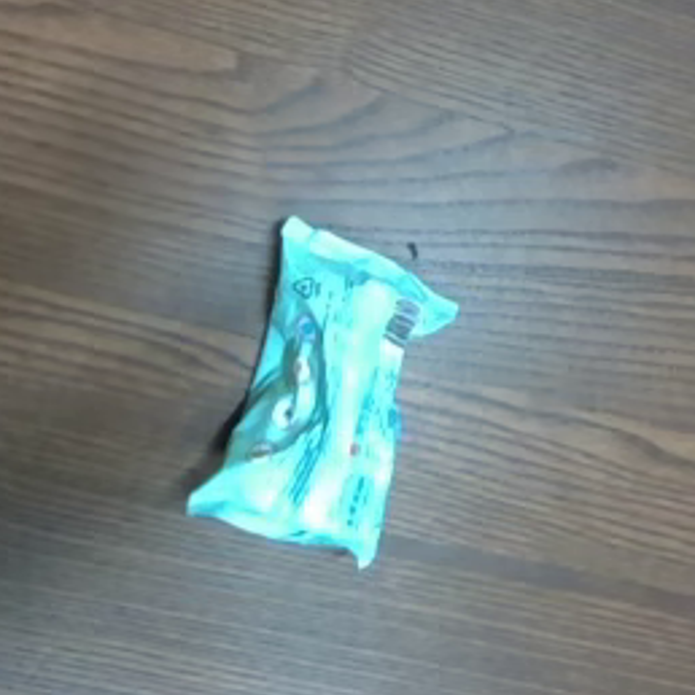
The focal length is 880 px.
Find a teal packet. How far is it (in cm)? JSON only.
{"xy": [294, 491], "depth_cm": 34.7}
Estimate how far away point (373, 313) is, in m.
0.363
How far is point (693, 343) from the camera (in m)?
0.419
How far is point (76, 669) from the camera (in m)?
0.358
